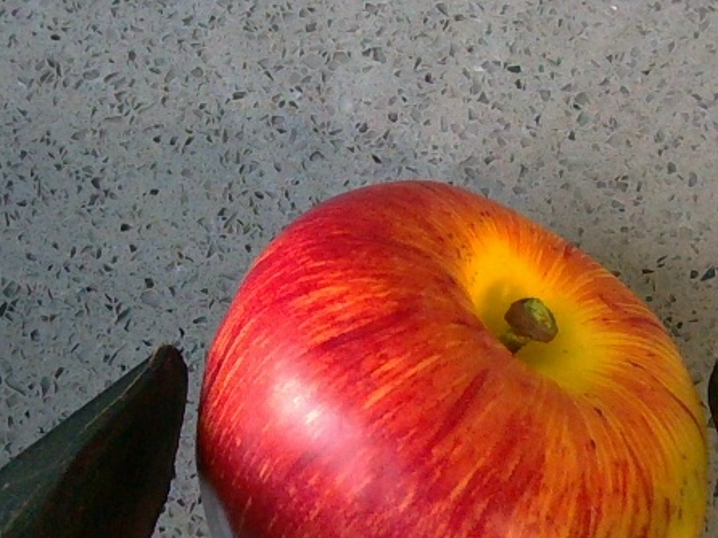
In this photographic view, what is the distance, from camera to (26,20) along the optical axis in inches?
6.34

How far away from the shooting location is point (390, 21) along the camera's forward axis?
16.2cm

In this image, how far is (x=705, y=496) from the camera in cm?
8.3

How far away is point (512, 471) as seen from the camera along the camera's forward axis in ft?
0.228

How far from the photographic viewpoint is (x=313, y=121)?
15.6 centimetres

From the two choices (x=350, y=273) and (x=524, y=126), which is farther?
(x=524, y=126)

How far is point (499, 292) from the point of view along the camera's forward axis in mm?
92

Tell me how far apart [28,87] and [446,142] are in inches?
4.08

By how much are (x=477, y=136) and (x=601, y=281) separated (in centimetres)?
6.6

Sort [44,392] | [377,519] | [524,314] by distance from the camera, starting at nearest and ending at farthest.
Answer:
[377,519] → [524,314] → [44,392]

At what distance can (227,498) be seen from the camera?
0.082 metres

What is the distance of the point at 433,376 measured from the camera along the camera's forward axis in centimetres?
7.2

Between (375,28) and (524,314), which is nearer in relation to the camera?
(524,314)

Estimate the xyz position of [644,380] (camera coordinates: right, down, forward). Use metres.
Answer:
(0.038, 0.015, 0.085)

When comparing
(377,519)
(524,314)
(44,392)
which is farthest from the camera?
(44,392)

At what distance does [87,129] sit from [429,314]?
0.115 m

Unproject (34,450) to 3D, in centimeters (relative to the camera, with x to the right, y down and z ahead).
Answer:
(-3.8, 2.1, 7.7)

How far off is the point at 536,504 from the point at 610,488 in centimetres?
1.0

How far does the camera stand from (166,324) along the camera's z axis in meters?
0.146

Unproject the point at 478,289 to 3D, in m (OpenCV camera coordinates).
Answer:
(0.017, 0.003, 0.089)

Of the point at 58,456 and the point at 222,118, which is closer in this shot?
the point at 58,456

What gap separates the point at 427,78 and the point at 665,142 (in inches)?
2.42

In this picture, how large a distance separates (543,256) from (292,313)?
0.042 meters
